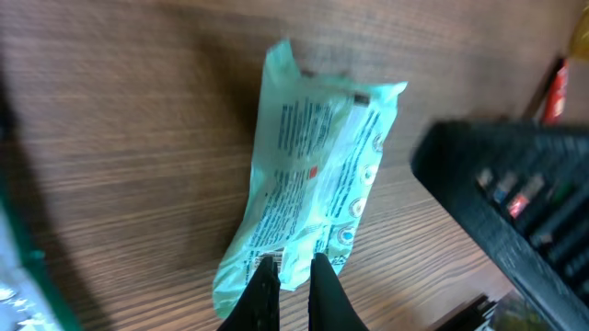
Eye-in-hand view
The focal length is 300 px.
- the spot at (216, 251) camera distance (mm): 152
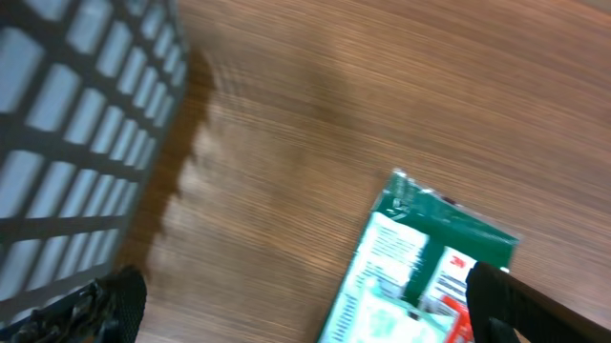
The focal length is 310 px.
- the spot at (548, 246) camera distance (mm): 302
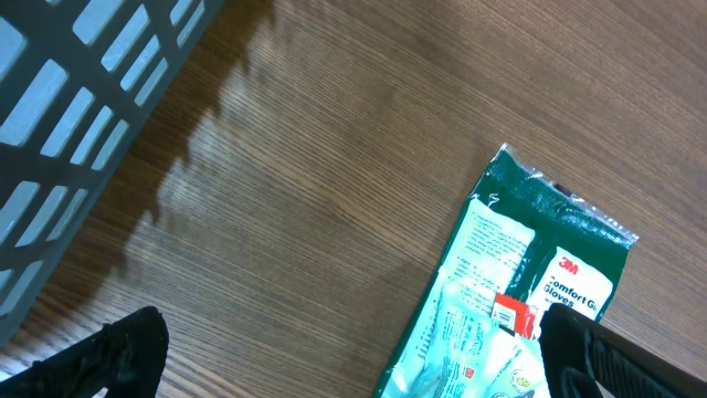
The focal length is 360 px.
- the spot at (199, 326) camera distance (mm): 216
